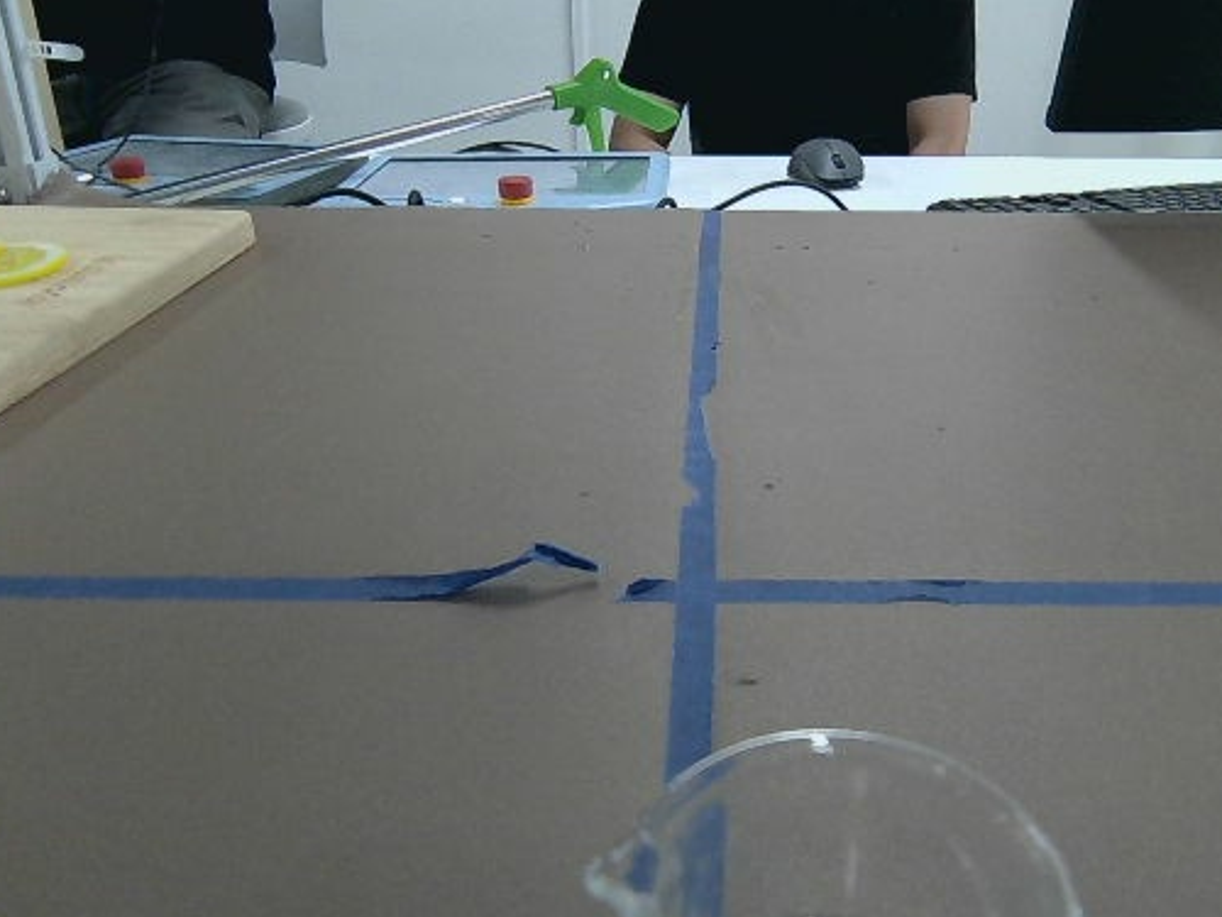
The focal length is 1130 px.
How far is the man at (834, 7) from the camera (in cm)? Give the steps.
Actual size ≈ 46.1 cm
Edges: (641, 7), (973, 7)
Apparent size = 973 − 641 = 332 px
Depth = focal length × actual size ÷ apparent size = 1130 × 46.1 ÷ 332 = 156.9 cm
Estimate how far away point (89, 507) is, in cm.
32.6
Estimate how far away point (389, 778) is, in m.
0.226
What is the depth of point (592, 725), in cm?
24.1
